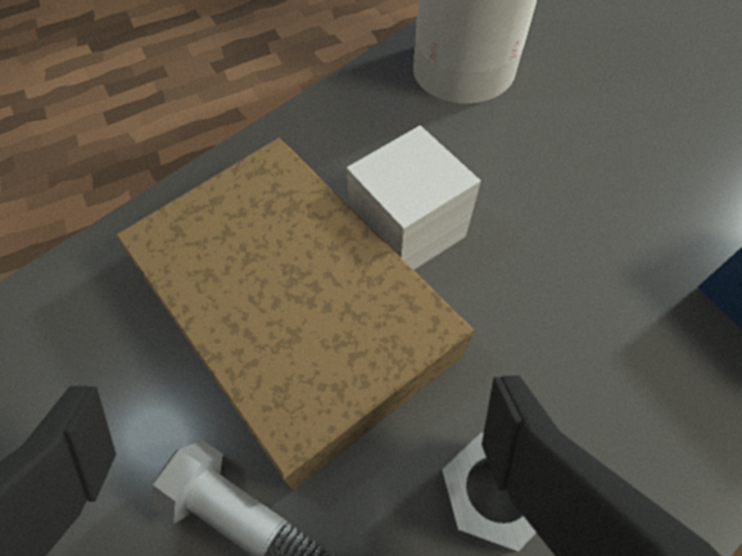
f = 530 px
In the tool frame, what's the up-or-down component of the offset to the box at x=294, y=306 from the tool axis? I need it in centimetres.
0.8 centimetres up

Is the bolt at x=261, y=532 to your left, gripper-wise? True or false?
true

Compute the x-y correction (gripper frame, no approach) needed to point the gripper at the cube at x=414, y=195. I need it in centimetres.
3.5 centimetres to the right, then 3.5 centimetres up

